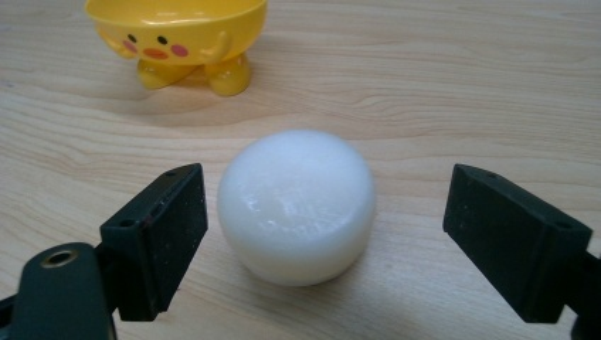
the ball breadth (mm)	63
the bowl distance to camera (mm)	176
